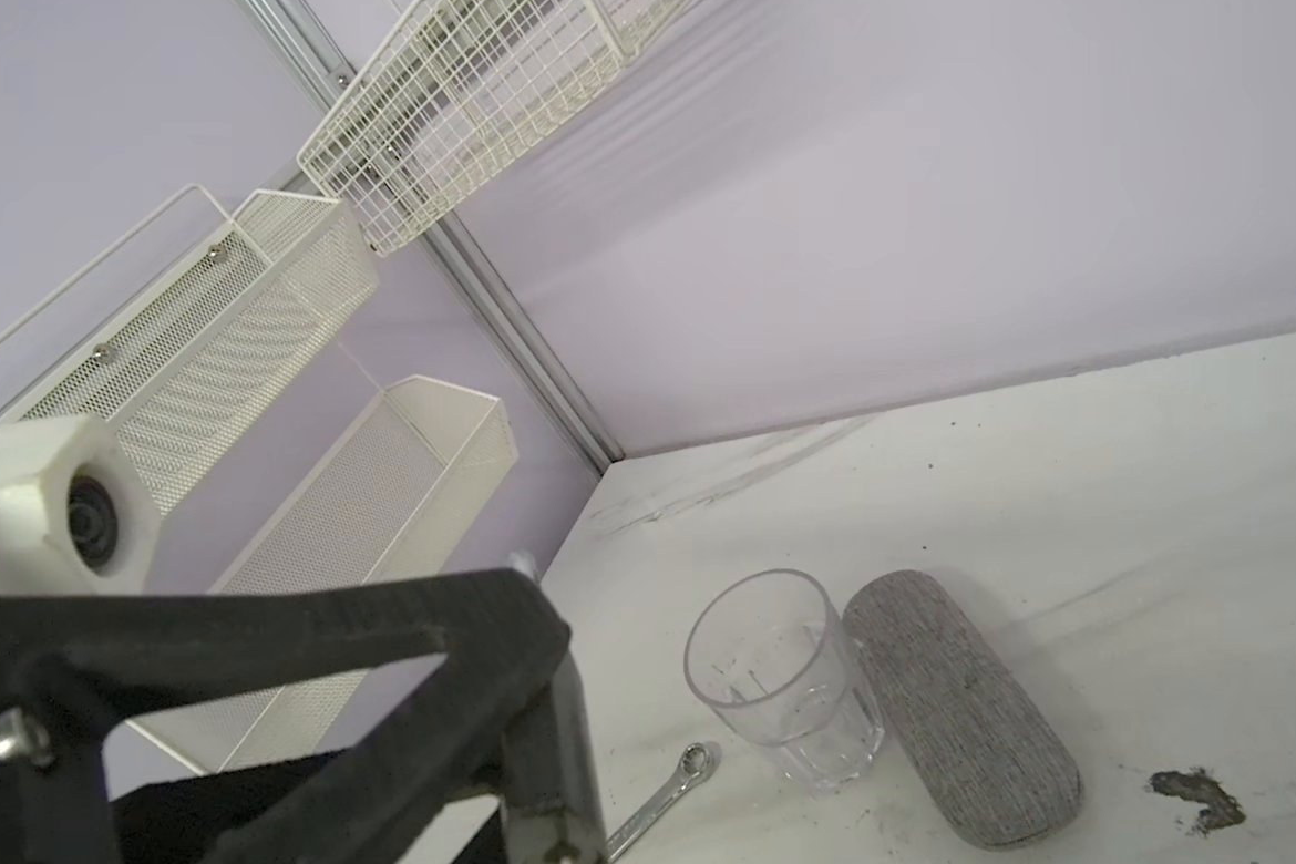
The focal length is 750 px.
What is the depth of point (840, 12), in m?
0.444
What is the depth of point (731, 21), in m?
0.479
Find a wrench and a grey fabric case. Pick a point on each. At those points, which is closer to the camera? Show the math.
Wrench: at (700, 759), depth ≈ 46.9 cm
Grey fabric case: at (988, 753), depth ≈ 32.8 cm
Compare the depths: 32.8 < 46.9
Closer to the camera: grey fabric case
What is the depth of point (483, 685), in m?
0.095
